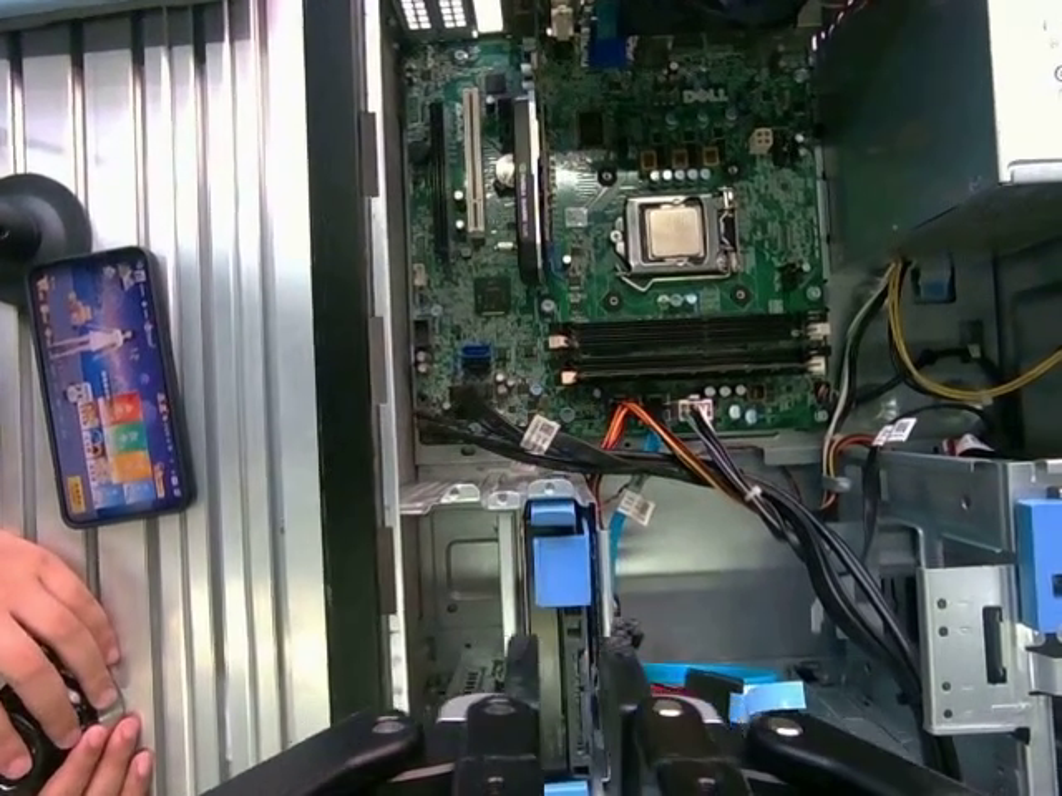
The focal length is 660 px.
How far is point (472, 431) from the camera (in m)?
0.34
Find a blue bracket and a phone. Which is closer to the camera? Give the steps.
Blue bracket: pixel (558, 529), depth ≈ 24.9 cm
Phone: pixel (102, 332), depth ≈ 40.0 cm
Comparison: 24.9 < 40.0
Closer to the camera: blue bracket
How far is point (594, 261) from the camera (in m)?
0.39
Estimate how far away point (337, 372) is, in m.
0.23
